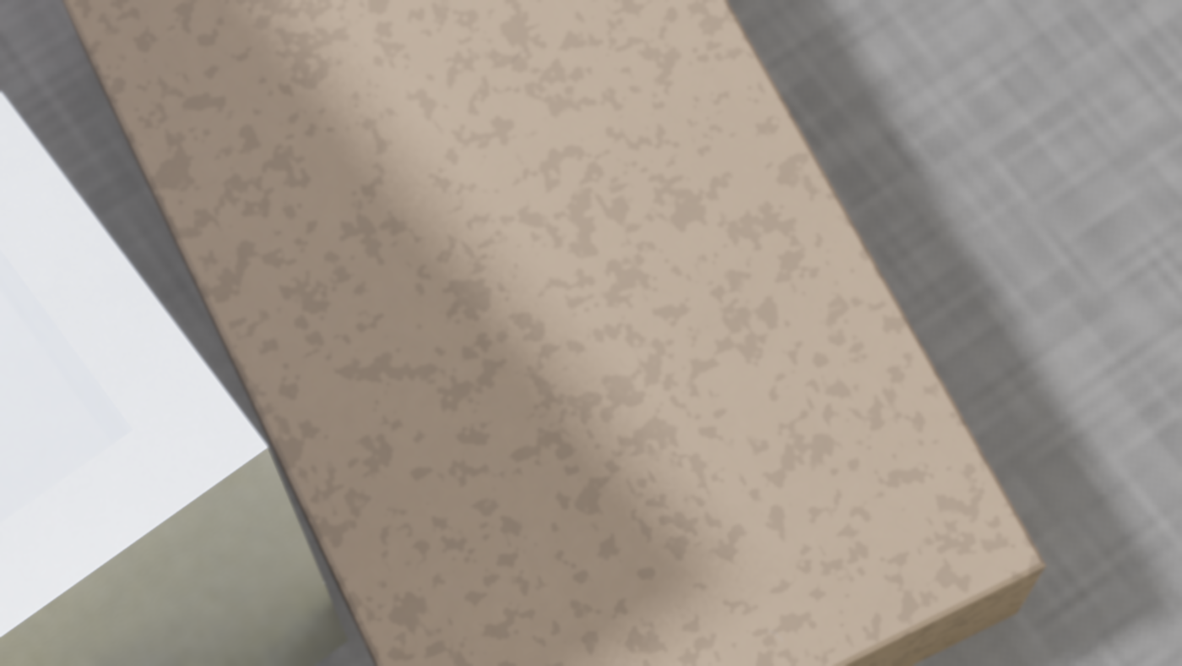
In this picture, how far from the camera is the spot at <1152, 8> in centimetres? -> approximately 53 cm
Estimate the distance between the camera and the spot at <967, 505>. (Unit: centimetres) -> approximately 45 cm
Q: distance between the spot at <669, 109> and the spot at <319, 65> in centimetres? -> approximately 6 cm
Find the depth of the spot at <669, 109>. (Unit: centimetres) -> approximately 48 cm
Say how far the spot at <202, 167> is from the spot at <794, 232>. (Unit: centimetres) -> approximately 11 cm
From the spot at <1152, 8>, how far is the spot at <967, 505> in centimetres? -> approximately 13 cm
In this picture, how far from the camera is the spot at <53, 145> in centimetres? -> approximately 52 cm
